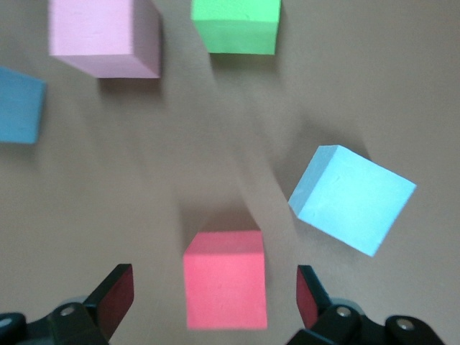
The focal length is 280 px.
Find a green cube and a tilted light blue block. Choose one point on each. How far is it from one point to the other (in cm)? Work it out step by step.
Green cube: at (236, 25), depth ≈ 19.7 cm
Tilted light blue block: at (351, 198), depth ≈ 19.4 cm
Gap across the image ≈ 14.7 cm
Depth gap = 19.7 - 19.4 = 0.3 cm
Straight-line distance = √(gap across the image² + depth gap²) = √(14.7² + 0.3²) = 14.7 cm
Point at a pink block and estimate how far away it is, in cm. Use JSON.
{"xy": [105, 35], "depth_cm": 20.1}
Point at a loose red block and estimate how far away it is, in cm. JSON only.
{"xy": [223, 278], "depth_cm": 20.8}
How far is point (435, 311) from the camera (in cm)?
25.5
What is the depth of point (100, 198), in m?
0.275
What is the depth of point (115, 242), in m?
0.277
